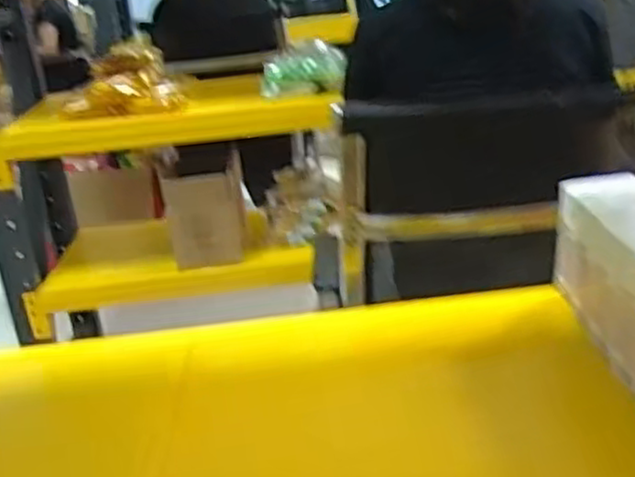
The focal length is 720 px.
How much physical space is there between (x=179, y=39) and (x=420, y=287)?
1370mm

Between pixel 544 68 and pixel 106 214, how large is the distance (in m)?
1.354

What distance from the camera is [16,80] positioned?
1753mm

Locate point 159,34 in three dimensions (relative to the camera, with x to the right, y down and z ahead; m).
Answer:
(-0.457, -0.593, 2.107)

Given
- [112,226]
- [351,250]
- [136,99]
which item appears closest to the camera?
[351,250]

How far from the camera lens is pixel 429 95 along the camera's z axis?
1092 millimetres

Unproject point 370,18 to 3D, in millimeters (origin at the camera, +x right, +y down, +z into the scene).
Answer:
(79, -327, 1071)

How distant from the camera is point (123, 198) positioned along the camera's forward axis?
2076 mm

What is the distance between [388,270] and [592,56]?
1.468 feet

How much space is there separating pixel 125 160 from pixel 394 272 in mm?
1653

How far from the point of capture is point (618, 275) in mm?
502

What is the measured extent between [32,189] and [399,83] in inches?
41.22

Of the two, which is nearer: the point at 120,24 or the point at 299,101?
the point at 299,101

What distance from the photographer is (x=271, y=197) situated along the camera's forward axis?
174.0 cm

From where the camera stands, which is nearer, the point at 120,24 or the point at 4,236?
the point at 4,236

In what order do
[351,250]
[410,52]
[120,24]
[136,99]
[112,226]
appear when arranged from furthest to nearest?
[120,24] > [112,226] > [136,99] > [410,52] > [351,250]

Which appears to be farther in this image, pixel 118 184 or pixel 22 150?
pixel 118 184

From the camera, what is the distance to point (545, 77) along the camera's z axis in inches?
41.05

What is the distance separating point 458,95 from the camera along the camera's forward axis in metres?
1.081

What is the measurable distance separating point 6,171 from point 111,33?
53.26 inches

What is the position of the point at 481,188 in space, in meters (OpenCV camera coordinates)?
(0.261, -0.080, 1.137)

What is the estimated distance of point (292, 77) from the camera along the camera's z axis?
61.07 inches

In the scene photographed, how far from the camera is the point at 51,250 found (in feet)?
5.811
